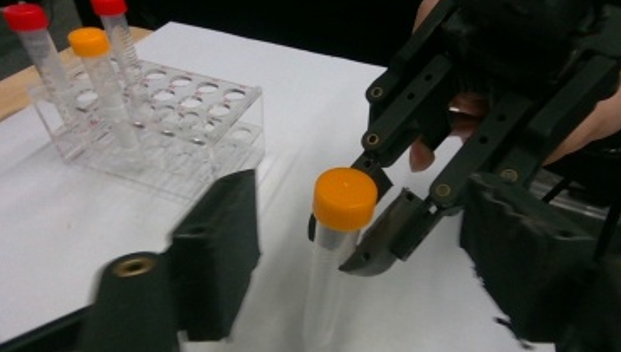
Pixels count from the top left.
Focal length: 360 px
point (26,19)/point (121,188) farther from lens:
point (121,188)
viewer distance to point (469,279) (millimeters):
260
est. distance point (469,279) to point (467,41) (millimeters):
184
